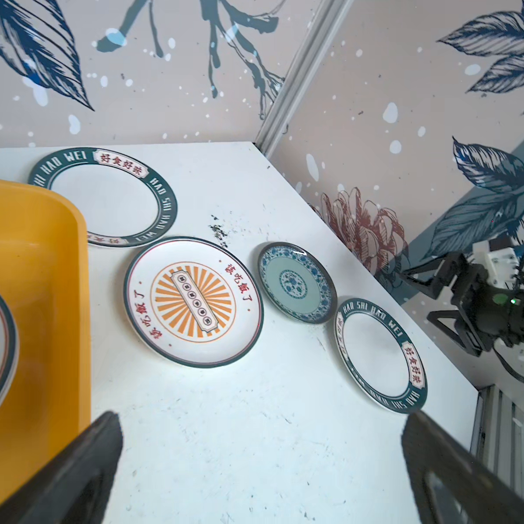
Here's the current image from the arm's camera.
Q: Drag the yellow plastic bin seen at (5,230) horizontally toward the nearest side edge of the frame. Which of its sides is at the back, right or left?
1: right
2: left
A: 1
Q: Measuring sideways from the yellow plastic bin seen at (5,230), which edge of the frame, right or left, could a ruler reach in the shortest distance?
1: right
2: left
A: 2
